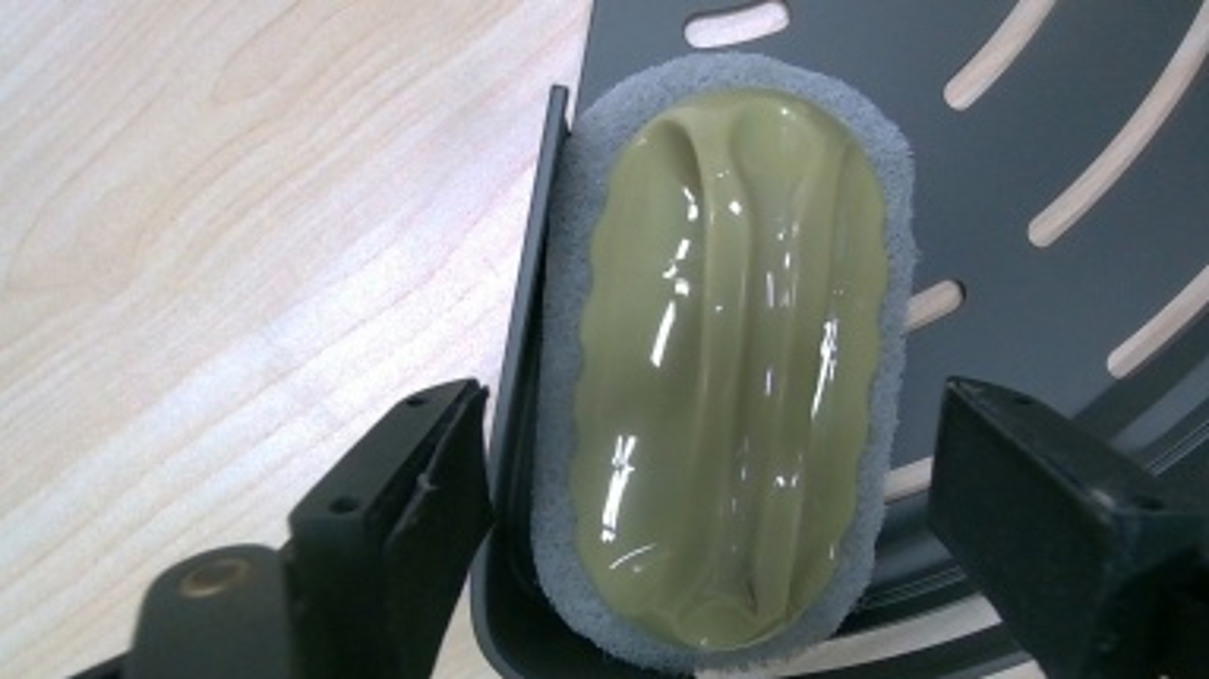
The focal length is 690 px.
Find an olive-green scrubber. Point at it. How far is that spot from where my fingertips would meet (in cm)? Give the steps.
Where the fingertips would meet: pixel (702, 424), depth ≈ 11.4 cm
Olive-green scrubber: pixel (730, 371), depth ≈ 13.2 cm
Forward = object depth - fingertip depth = 13.2 - 11.4 = 1.8 cm
Right of the fingertips ≈ 0.7 cm
Down from the fingertips ≈ -0.9 cm
Total distance = sqrt(forward^2 + right^2 + down^2) = sqrt(1.8^2 + 0.7^2 + (-0.9)^2) = 2.1 cm
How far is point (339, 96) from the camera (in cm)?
16.4
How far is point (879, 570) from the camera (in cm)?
18.0
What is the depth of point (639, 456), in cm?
14.0
